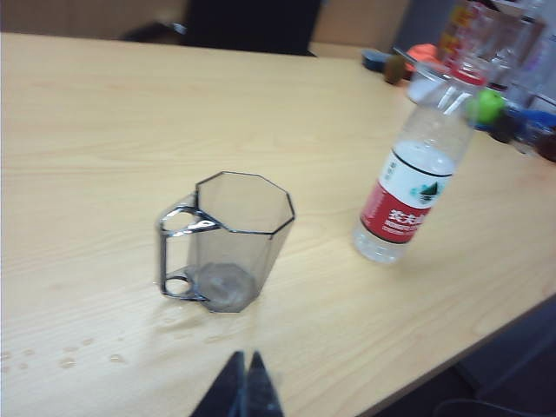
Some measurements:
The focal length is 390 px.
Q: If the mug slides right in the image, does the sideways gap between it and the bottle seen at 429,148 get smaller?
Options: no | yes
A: yes
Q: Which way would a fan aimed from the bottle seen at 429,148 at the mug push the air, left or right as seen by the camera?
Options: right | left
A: left
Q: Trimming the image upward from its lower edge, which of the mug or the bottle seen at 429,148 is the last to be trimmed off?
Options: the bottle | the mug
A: the bottle
